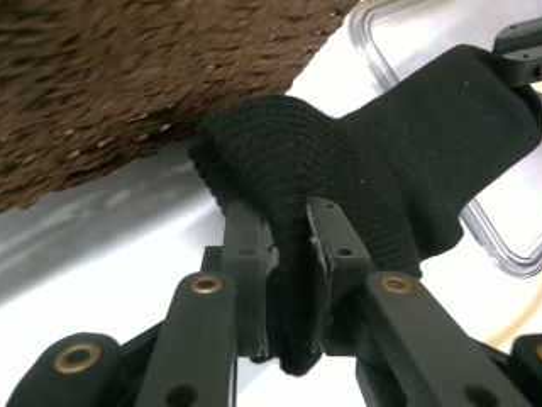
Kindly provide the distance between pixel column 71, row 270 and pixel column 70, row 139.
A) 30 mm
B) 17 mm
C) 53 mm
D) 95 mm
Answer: C)
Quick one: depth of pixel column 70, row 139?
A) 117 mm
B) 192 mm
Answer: A)
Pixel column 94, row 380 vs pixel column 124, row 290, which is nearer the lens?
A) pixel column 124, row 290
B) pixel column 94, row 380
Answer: B)
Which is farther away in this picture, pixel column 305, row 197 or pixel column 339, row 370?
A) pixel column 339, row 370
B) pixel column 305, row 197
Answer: A)
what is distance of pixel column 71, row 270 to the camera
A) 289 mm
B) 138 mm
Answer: B)
